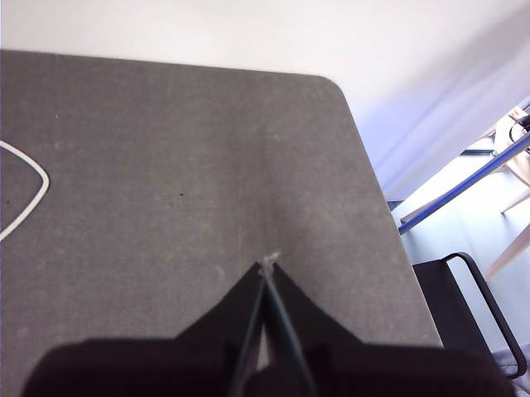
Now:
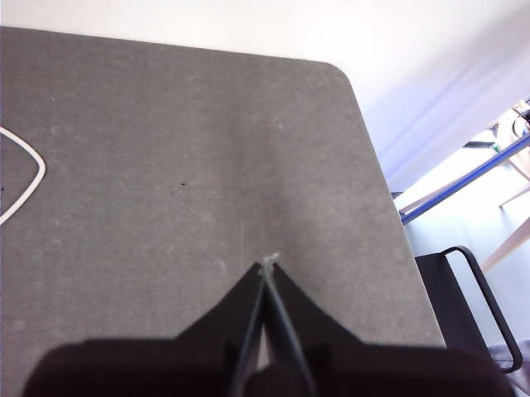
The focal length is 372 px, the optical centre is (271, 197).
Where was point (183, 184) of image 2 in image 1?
[182, 194]
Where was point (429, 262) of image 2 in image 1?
[430, 269]
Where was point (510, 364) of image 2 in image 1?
[515, 369]
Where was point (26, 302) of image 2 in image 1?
[31, 310]
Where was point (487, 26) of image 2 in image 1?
[475, 36]
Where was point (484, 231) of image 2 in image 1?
[486, 238]
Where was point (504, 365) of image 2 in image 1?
[510, 371]
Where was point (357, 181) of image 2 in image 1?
[352, 188]
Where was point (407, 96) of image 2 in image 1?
[401, 106]
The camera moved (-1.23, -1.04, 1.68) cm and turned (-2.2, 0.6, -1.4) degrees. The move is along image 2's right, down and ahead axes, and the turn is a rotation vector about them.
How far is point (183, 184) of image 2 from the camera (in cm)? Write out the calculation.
Same point in image 1: (182, 194)
Lens distortion: small
Corrected for the turn = (182, 194) rotated by (2.2, -0.6, 1.4) degrees = (178, 177)
Parallax in y = 177 - 184 = -7 px, too small to triangulate
Estimated depth ≈ 56.2 cm
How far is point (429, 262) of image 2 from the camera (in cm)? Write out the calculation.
Same point in image 1: (430, 269)
Lens distortion: small
Corrected for the turn = (430, 269) rotated by (2.2, -0.6, 1.4) degrees = (423, 258)
Parallax in x = 423 - 429 = -6 px, too small to triangulate
Estimated depth ≈ 112.5 cm
